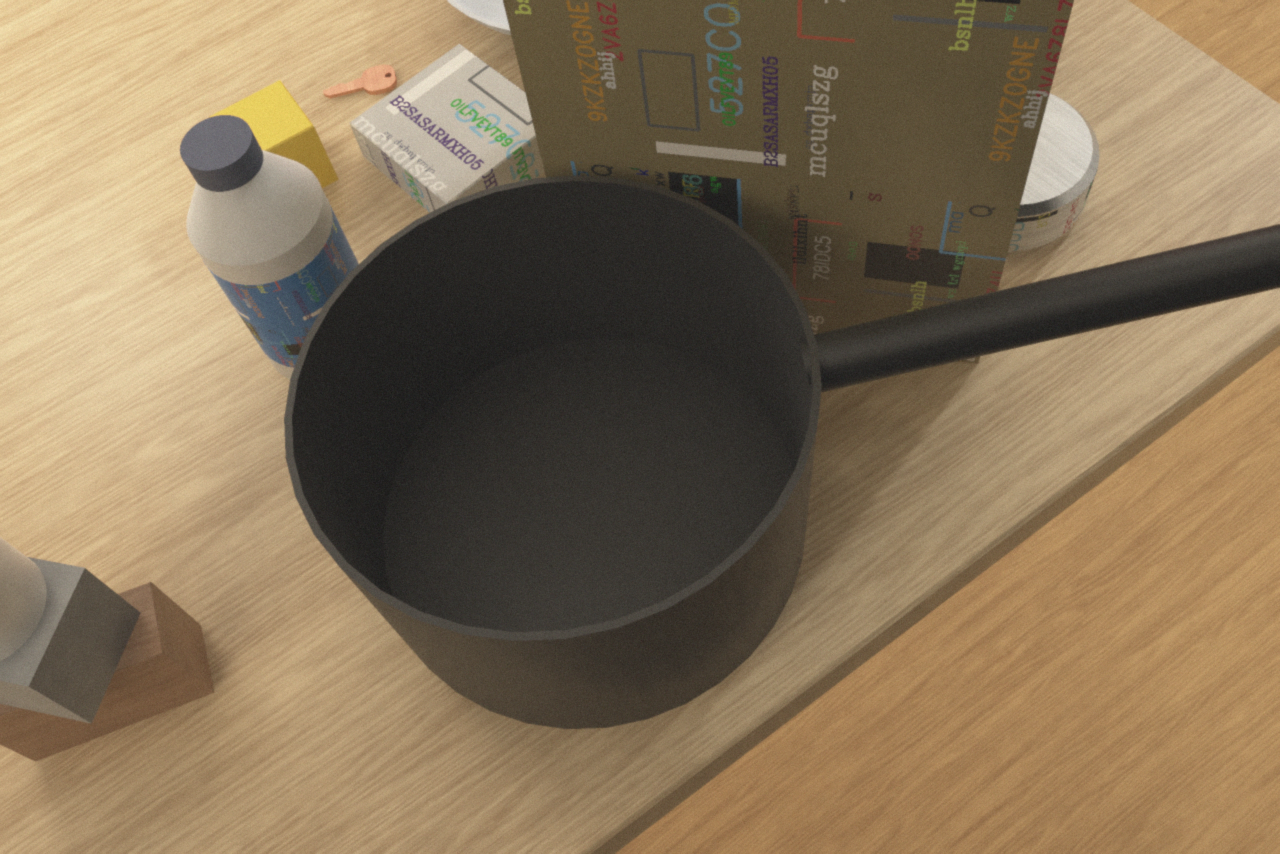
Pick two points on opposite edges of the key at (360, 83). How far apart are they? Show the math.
Physical span ≈ 4.1 cm
Endpoints: (324, 93), (395, 75)
Span in pixels = √((395 - 324)² + (93 - 75)²) = 73 px
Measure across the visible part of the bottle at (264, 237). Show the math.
Physical span ≈ 5.9 cm
Endpoints: (211, 273), (325, 197)
Span in pixels = √((325 - 211)² + (273 - 197)²) = 137 px
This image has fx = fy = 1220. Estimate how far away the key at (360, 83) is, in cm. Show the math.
Depth = focal length × physical span / span in pixels = 1220 × 4.1 / 73 = 68.5 cm
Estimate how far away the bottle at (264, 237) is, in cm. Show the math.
Depth = focal length × physical span / span in pixels = 1220 × 5.9 / 137 = 52.5 cm
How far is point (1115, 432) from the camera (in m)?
0.547
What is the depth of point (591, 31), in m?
0.443
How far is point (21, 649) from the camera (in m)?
0.439
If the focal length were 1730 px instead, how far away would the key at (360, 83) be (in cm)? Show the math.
Depth = focal length × physical span / span in pixels = 1730 × 4.1 / 73 = 97.2 cm
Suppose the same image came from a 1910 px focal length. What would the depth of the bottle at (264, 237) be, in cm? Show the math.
Depth = focal length × physical span / span in pixels = 1910 × 5.9 / 137 = 82.3 cm
